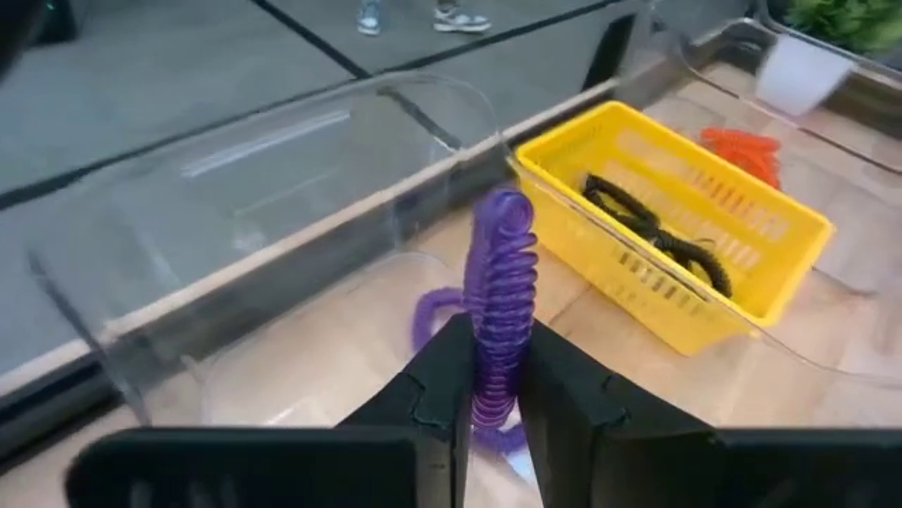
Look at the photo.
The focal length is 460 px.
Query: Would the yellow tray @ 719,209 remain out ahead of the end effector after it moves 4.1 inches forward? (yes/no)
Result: yes
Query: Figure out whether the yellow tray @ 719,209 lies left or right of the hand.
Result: right
